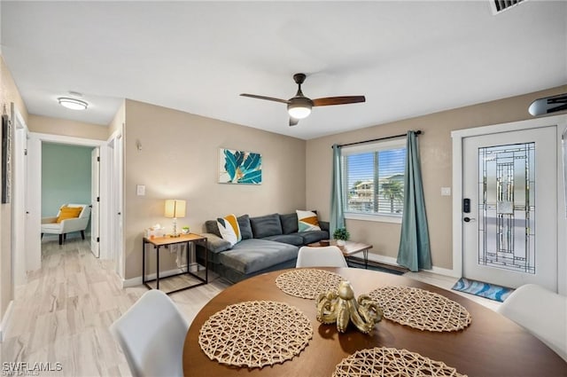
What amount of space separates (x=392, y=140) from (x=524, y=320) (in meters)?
3.47

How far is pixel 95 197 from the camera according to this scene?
186 inches

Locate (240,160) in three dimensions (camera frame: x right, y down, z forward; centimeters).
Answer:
(-75, -50, 439)

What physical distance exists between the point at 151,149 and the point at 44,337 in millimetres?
2227

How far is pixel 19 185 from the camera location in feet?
10.5

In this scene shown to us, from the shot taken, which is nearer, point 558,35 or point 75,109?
point 558,35

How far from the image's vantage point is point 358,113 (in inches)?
149

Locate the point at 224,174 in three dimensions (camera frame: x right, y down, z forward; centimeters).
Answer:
(-98, -24, 417)

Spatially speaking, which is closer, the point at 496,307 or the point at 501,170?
the point at 496,307

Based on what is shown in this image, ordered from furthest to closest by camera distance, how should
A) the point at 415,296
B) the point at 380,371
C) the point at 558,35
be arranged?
the point at 558,35 → the point at 415,296 → the point at 380,371

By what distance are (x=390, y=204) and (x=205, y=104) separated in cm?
337

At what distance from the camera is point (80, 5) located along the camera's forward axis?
1618 mm

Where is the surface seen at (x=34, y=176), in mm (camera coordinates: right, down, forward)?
(-3771, -188, 3797)

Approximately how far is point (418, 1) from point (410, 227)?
3.13 metres

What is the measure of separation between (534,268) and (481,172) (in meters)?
1.29

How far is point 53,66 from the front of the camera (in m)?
2.39

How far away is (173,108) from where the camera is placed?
3.59 meters

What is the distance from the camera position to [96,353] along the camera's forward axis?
1937 mm

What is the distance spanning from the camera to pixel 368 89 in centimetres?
291

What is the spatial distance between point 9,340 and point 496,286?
5.15m

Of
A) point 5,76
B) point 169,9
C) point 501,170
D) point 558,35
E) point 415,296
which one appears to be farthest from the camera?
point 501,170

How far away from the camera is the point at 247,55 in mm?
2176
